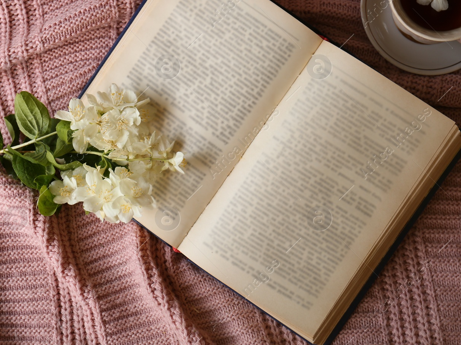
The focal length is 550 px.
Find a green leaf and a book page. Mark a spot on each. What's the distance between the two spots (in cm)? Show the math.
Green leaf: at (31, 115), depth ≈ 42.9 cm
Book page: at (206, 76), depth ≈ 44.6 cm
Difference in the image plane ≈ 14.0 cm
Depth difference = 44.6 - 42.9 = 1.7 cm
Distance = √(difference in the image plane² + depth difference²) = √(14.0² + 1.7²) = 14.1 cm
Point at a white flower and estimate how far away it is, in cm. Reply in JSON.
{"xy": [113, 98], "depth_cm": 42.1}
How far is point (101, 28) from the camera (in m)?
0.491
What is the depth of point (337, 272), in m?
0.443
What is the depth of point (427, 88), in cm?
48.0
